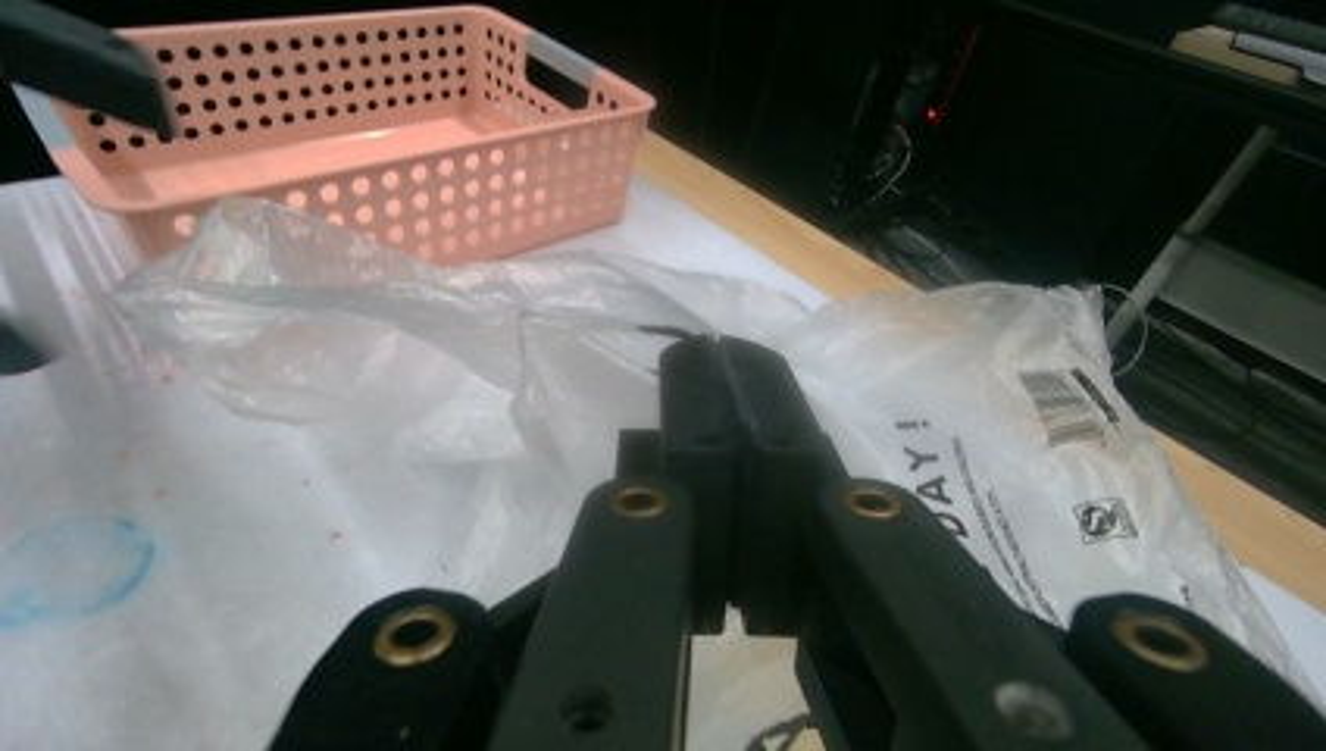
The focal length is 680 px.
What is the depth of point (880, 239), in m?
1.883
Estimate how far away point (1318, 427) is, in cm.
152.8
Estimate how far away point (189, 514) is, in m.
0.260
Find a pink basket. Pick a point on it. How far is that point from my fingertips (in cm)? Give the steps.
Where the fingertips would meet: pixel (715, 414), depth ~ 11.2 cm
Pink basket: pixel (370, 117), depth ~ 50.5 cm
Ahead = object depth - fingertip depth = 50.5 - 11.2 = 39.3 cm
Right of the fingertips ~ -22.6 cm
Down from the fingertips ~ -19.9 cm
Total distance = sqrt(ahead**2 + right**2 + down**2) = sqrt(39.3**2 + (-22.6)**2 + (-19.9)**2) = 49.5 cm
